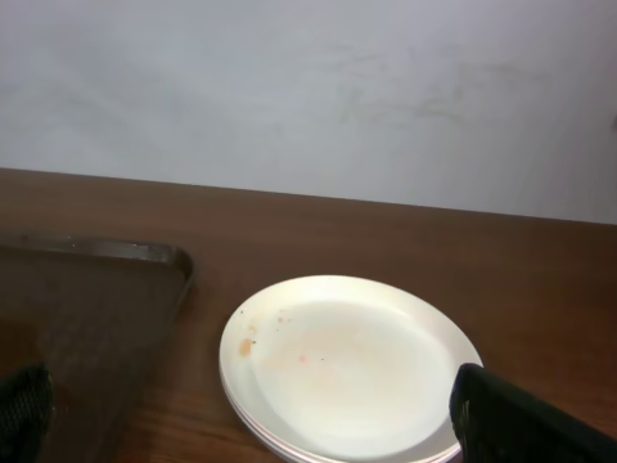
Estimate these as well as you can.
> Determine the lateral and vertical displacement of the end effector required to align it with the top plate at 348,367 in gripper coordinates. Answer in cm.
You'd move 7.5 centimeters right and 15.8 centimeters down.
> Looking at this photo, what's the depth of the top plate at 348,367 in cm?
Depth: 32.0 centimeters.
